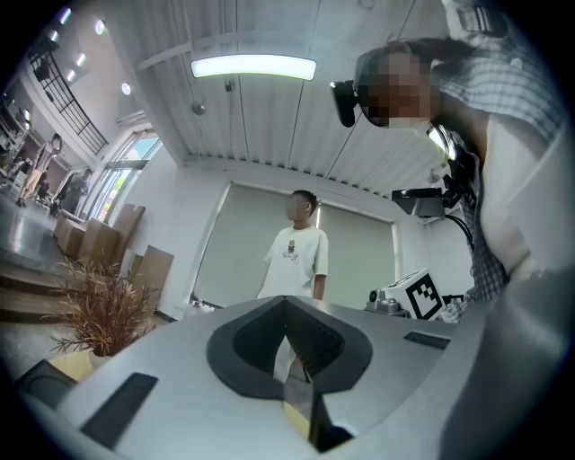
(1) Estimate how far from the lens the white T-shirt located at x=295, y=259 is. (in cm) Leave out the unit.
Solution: 88
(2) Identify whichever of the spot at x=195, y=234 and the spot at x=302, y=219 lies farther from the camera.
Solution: spot at x=195, y=234
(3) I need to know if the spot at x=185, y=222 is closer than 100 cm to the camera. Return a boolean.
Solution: False
